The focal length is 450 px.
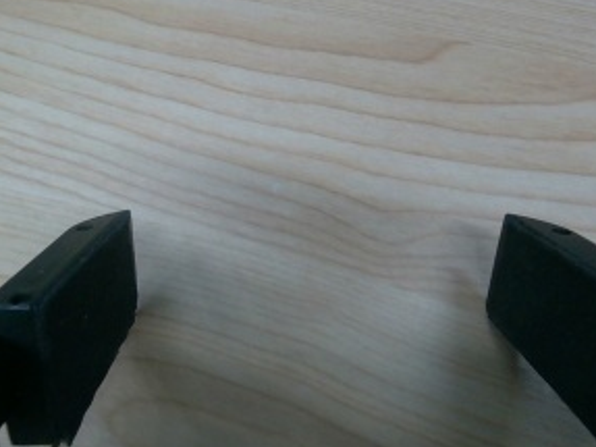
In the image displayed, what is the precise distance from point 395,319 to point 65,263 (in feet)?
0.232

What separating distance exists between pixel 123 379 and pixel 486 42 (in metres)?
0.142

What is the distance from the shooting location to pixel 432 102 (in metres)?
0.133

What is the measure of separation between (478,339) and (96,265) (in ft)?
0.269

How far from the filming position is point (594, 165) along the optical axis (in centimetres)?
12.6

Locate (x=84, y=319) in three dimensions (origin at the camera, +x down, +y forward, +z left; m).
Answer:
(0.015, 0.069, 0.034)

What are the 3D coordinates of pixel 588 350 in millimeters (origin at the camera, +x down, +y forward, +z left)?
(19, 71, -44)

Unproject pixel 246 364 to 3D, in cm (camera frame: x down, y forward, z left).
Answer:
(3.1, 9.9, 1.2)

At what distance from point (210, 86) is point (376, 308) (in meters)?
0.080

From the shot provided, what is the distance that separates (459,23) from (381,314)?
10.2 centimetres

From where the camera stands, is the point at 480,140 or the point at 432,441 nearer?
the point at 432,441

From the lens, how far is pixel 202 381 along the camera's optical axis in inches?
3.82

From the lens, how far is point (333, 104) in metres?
0.132

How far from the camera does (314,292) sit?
107mm

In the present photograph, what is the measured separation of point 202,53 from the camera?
0.458ft

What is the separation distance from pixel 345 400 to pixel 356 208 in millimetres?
46

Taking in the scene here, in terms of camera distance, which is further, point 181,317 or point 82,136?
point 82,136

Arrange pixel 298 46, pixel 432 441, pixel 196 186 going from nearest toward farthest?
pixel 432 441 < pixel 196 186 < pixel 298 46

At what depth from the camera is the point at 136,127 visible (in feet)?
0.413

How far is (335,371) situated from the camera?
0.326 feet

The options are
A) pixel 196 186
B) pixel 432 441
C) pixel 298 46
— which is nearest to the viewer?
pixel 432 441

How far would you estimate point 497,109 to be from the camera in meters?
0.133

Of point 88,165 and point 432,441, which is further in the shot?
point 88,165
